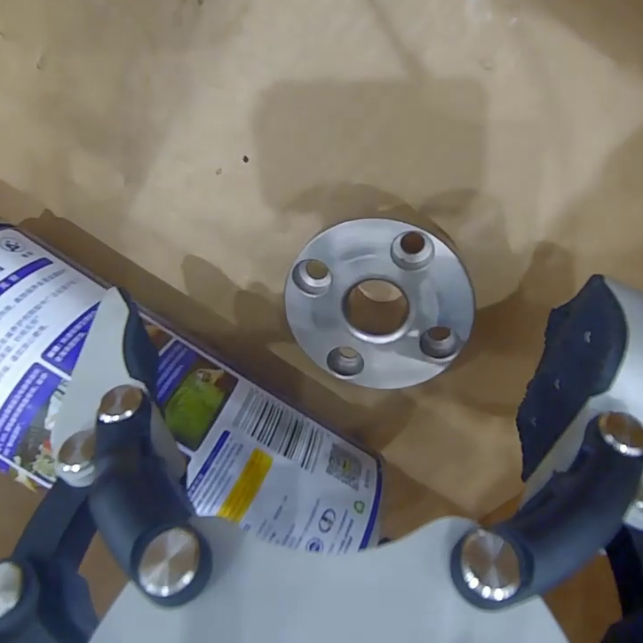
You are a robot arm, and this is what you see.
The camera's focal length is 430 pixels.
Would the round metal flange at pixel x=377, y=296 make it through a 100 millimetres-wide passage?
A) Yes B) No
A
